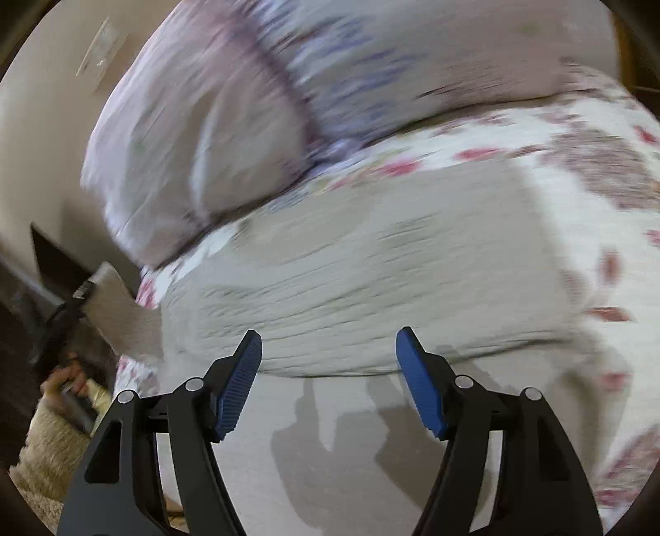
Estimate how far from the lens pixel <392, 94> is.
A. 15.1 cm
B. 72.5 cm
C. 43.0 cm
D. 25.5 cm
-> D
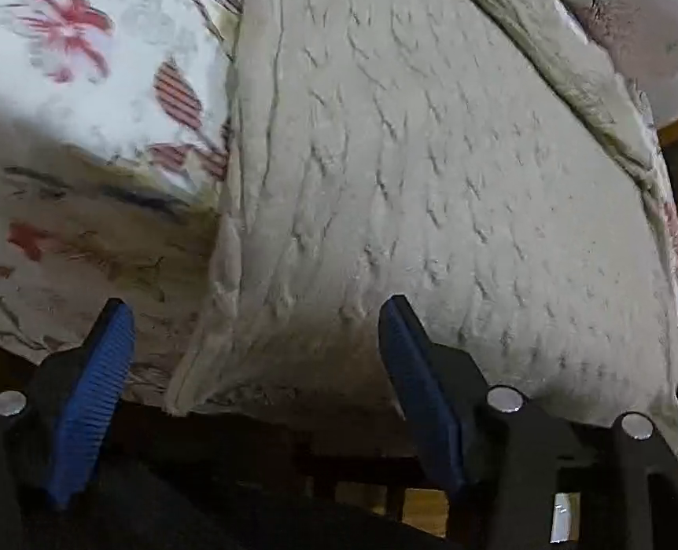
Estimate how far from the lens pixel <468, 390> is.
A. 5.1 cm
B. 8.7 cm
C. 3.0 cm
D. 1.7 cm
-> B
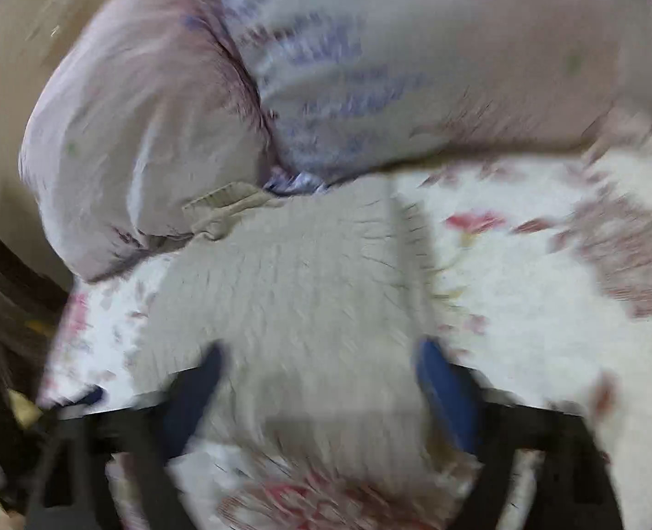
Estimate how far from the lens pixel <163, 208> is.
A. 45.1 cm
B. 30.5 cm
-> B
